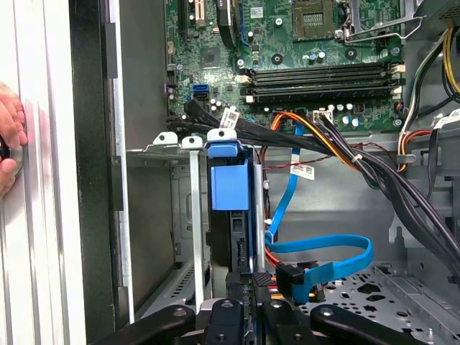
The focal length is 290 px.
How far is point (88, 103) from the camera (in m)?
0.159
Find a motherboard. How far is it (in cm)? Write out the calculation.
Position in the image: (259, 59)
Edge pixels: (167, 66), (404, 66)
Size in the image = 404 - 167 = 237 px
True size ≈ 23.9 cm
Depth = focal length * true size / size in the image = 290 * 23.9 / 237 = 29.2 cm
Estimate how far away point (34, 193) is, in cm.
35.8
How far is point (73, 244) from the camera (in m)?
0.354
